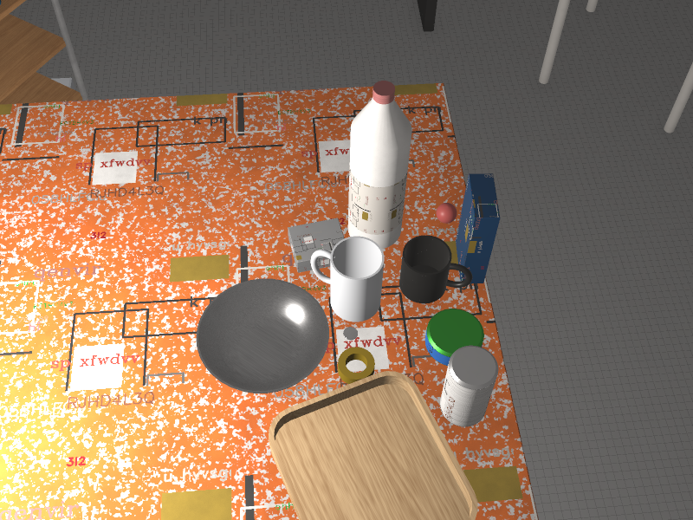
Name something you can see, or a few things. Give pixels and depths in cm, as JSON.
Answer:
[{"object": "mug", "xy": [354, 263], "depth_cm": 134.5}, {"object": "bowl", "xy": [262, 335], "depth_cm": 131.8}, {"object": "box", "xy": [477, 225], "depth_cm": 126.4}]

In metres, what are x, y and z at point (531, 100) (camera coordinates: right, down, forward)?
(0.532, -0.457, 2.519)

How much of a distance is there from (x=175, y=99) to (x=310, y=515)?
2.705ft

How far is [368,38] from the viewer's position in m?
2.67

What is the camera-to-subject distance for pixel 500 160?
2382 mm

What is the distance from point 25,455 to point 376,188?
62.0 cm

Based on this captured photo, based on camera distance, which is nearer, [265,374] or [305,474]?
[305,474]

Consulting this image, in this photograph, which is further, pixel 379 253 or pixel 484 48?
pixel 484 48

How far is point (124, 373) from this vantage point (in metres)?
1.28

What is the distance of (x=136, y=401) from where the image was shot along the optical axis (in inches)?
49.44

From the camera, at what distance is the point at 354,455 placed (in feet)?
3.97

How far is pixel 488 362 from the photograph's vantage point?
1.16 m

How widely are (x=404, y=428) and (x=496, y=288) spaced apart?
96.2cm

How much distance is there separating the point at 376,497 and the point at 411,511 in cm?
5.0

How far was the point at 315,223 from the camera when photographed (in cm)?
141.3

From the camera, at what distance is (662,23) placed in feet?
8.95

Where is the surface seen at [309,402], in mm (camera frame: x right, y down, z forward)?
(-52, 200, 1227)

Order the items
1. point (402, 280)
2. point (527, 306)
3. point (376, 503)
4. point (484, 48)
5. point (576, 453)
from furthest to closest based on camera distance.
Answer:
1. point (484, 48)
2. point (527, 306)
3. point (576, 453)
4. point (402, 280)
5. point (376, 503)
